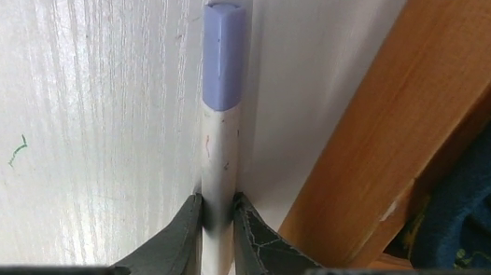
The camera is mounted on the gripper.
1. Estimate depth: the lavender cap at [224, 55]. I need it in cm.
It's about 10.8 cm away.
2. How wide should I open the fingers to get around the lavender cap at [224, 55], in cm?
1.3 cm or so.
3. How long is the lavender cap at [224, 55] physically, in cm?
Roughly 3.3 cm.
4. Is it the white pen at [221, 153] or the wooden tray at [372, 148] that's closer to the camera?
It's the wooden tray.
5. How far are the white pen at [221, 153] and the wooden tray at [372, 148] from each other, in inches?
I get 1.9 in.
